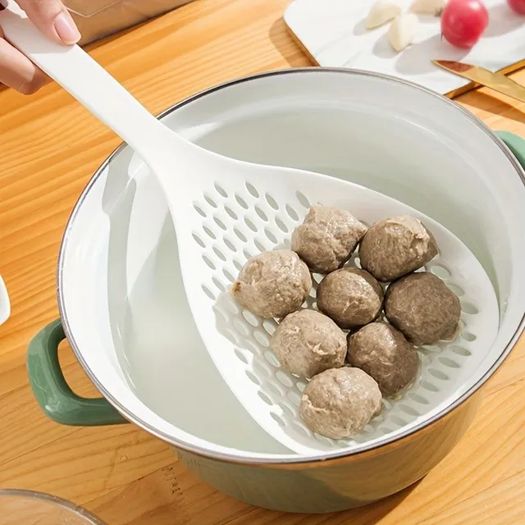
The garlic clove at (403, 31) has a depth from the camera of sixty-three centimetres.
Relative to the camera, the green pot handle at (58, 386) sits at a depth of forty-five centimetres.
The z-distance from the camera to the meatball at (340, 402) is forty-six centimetres.
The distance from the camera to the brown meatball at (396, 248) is fifty centimetres.
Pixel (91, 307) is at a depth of fifty centimetres.
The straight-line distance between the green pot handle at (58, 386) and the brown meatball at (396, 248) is seventeen centimetres.
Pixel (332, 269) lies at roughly fifty-three centimetres from the camera.
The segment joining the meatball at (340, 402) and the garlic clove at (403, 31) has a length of twenty-eight centimetres.
